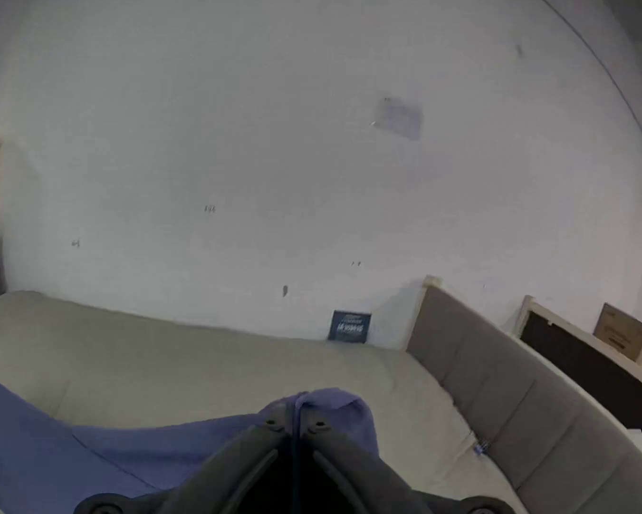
distance camera the point at <530, 310>
Give it in meters. Round it. Number only.

1.35

Work out how far the point at <530, 310> is from the point at <267, 317>. Give it in meters. Round it. Number only.

1.56

how far between the point at <429, 437> and the point at <120, 354>
Give it in meters. Round it. Number only.

0.97

If you measured from the camera, would the point at <267, 317> or the point at <120, 354> be closer?

point at <120, 354>

